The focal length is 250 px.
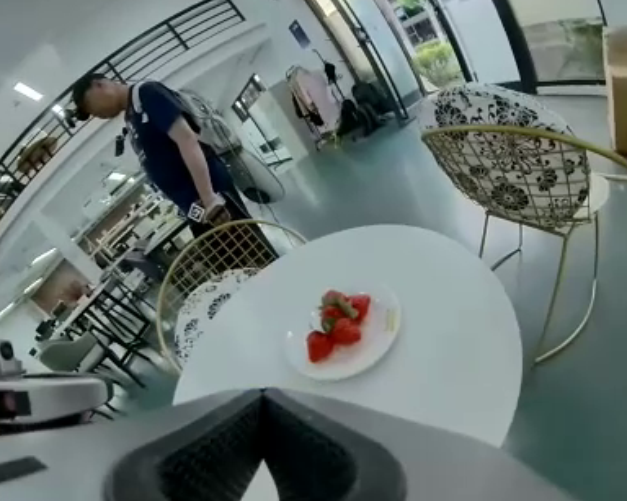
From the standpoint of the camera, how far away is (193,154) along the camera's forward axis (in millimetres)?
931

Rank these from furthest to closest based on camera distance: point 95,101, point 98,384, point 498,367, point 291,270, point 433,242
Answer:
1. point 95,101
2. point 291,270
3. point 433,242
4. point 498,367
5. point 98,384

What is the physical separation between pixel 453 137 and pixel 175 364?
908mm

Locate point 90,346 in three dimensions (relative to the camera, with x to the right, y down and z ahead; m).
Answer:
(-1.600, 0.677, 1.296)

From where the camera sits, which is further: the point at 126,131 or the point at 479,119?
the point at 126,131

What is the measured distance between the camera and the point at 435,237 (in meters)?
0.360

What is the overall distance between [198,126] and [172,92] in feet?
0.630

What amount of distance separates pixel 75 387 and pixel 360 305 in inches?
11.79

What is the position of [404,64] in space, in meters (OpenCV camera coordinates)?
(1.204, -2.354, 2.830)

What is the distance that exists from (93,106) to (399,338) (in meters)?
1.436

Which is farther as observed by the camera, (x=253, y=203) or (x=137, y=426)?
(x=253, y=203)

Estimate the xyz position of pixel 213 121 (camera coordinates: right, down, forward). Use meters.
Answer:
(-0.460, -0.632, 1.085)

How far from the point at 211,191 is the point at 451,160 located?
34.33 inches

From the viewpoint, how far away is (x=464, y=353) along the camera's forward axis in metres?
0.216

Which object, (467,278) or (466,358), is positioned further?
(467,278)

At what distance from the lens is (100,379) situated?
0.138 metres

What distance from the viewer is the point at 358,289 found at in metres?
0.355

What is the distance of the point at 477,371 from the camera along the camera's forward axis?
197mm

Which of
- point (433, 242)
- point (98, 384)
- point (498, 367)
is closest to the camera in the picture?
point (98, 384)

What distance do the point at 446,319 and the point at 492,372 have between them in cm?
7.5

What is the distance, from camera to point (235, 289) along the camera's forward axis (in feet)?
2.581

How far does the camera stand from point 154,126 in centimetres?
87.1

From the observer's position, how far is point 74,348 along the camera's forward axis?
121.2 centimetres
